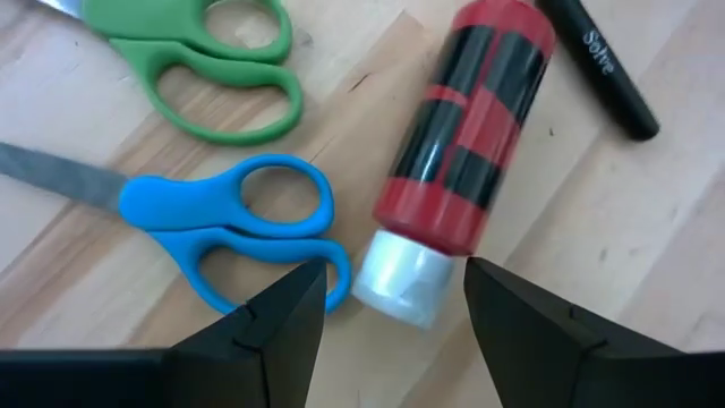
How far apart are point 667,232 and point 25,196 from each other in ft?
0.785

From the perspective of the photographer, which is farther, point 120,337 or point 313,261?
point 120,337

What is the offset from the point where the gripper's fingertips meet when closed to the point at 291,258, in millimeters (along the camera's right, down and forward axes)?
(-35, -2, 15)

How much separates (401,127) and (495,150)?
0.136 feet

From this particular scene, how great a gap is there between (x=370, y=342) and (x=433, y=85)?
91 mm

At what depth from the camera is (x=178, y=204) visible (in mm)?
120

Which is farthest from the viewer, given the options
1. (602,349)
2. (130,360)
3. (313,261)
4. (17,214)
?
(17,214)

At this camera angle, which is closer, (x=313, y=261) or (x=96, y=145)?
(x=313, y=261)

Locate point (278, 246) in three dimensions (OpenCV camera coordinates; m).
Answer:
(-0.030, 0.013, 0.124)

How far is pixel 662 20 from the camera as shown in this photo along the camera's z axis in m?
0.153

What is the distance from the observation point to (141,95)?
0.129 metres

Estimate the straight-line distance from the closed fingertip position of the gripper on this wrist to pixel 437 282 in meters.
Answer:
0.012

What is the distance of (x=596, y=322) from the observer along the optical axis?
67 millimetres

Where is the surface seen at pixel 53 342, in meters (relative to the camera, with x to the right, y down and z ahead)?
(-0.104, 0.045, 0.121)

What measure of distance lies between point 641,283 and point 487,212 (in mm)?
85

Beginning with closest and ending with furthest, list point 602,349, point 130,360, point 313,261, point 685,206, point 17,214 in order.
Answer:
point 130,360, point 602,349, point 313,261, point 17,214, point 685,206

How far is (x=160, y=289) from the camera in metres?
0.126

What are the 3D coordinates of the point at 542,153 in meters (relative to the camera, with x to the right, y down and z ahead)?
(0.069, -0.021, 0.144)

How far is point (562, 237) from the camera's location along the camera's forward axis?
14.2 centimetres

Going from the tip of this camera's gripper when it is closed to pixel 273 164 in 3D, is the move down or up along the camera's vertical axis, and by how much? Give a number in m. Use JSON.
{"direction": "up", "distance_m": 0.034}

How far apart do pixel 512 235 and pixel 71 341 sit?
0.523 ft

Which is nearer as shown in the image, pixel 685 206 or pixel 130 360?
pixel 130 360

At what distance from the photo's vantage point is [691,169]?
0.492 feet

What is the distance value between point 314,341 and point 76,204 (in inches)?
3.93

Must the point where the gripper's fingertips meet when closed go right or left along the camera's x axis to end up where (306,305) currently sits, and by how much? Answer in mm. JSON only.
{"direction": "left", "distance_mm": 23}

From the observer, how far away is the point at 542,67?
0.114m

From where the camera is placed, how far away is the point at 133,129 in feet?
0.420
